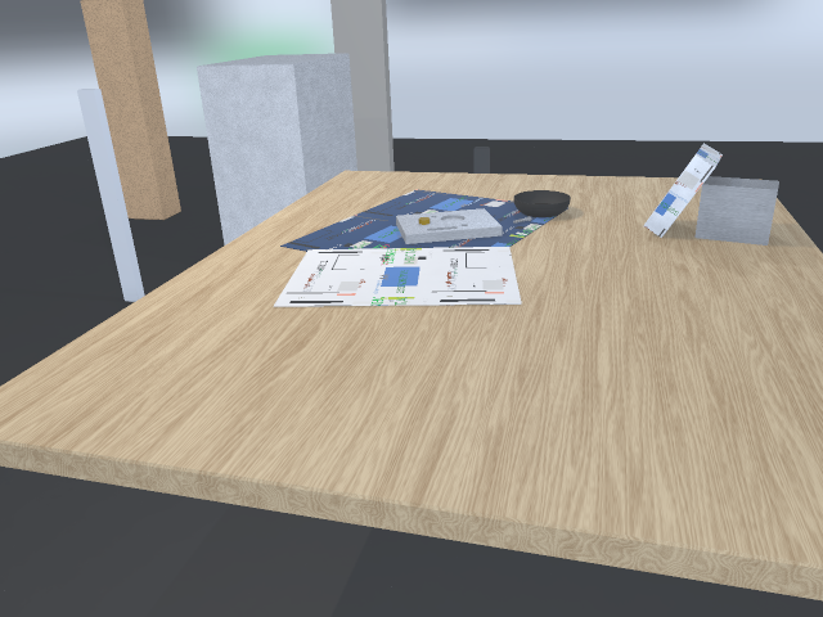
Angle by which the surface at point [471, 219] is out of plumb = 89°
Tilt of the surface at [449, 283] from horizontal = 0°
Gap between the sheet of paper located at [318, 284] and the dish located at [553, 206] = 144 mm
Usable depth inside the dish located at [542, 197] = 21 mm
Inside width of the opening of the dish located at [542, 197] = 91 mm
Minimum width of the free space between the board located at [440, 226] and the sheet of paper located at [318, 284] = 19 mm
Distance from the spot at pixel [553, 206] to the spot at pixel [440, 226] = 197 mm
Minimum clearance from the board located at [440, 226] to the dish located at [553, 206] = 53 mm
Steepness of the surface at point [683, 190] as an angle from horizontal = 90°
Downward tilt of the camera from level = 24°
